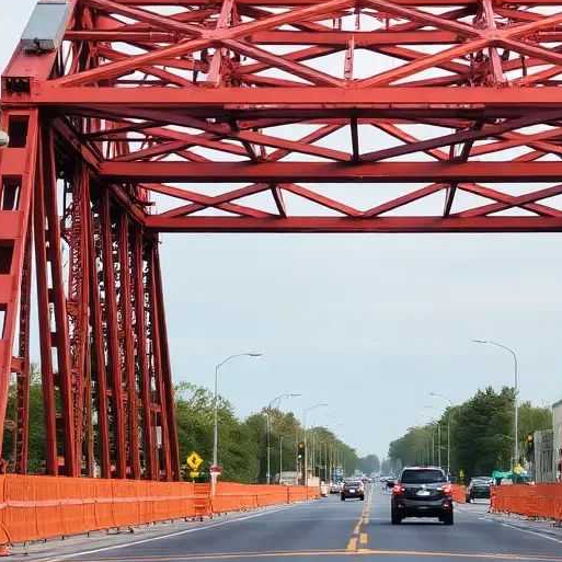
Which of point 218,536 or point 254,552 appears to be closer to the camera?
point 254,552

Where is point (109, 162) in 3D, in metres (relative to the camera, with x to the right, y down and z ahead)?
(-4.46, -3.06, 38.90)

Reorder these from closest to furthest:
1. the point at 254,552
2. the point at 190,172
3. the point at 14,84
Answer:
the point at 254,552 → the point at 14,84 → the point at 190,172

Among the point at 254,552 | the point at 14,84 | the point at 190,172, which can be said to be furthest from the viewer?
the point at 190,172

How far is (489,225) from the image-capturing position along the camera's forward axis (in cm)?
3950

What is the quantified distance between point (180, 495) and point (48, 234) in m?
16.7

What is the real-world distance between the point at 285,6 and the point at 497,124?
5921 mm

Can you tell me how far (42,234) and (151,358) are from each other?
15.9 metres

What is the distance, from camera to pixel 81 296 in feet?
126

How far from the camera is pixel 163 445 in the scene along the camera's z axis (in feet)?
169

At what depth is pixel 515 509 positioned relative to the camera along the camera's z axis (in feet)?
197

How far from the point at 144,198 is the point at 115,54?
7737mm

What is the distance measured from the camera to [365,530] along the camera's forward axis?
37.3 meters

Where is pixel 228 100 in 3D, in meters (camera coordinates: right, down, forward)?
(-1.08, -3.73, 30.96)

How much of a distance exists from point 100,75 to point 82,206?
6620mm

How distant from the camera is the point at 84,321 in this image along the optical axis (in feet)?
125

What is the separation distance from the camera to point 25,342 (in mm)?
33666

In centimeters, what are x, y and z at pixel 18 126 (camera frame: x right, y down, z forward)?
(-560, -328, 3207)

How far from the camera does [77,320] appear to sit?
1501 inches

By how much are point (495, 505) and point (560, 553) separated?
1647 inches

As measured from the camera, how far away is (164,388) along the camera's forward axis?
50026mm

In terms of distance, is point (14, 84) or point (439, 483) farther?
point (439, 483)
